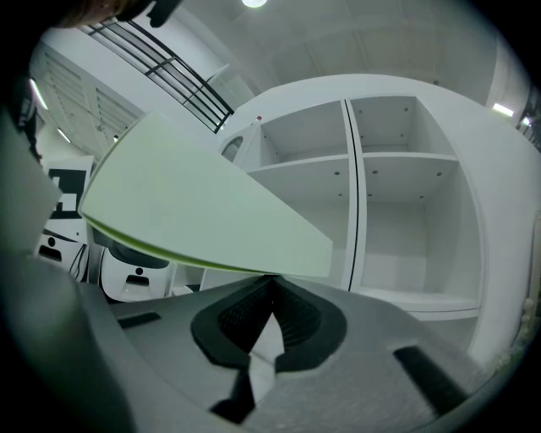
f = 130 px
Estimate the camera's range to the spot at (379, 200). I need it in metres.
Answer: Approximately 0.382 metres.
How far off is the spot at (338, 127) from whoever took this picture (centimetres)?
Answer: Approximately 47.0 centimetres.
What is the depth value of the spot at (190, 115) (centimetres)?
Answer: Approximately 144.6 centimetres.
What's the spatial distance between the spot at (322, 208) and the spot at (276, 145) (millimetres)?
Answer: Approximately 446 millimetres.
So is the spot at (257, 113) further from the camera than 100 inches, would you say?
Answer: No.
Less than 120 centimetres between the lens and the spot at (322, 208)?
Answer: Yes.
